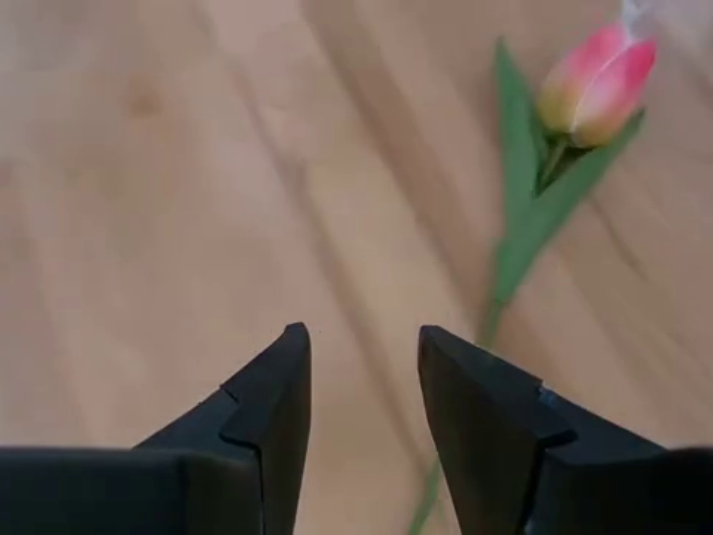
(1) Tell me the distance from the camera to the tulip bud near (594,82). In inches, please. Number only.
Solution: 7.6
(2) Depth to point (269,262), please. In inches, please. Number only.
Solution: 9.1
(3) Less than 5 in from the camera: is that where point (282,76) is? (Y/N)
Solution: N
